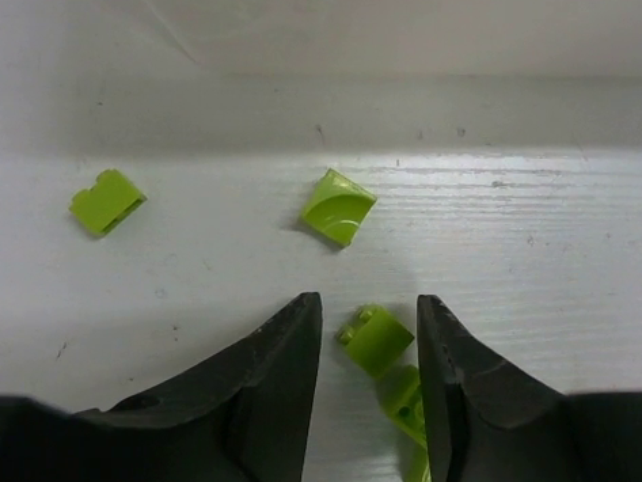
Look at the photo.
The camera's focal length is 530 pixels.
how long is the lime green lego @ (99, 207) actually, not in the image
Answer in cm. Approximately 1.6 centimetres.
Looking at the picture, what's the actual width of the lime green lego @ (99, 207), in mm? Around 11 millimetres across.
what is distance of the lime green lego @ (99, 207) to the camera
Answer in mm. 137 millimetres, roughly.
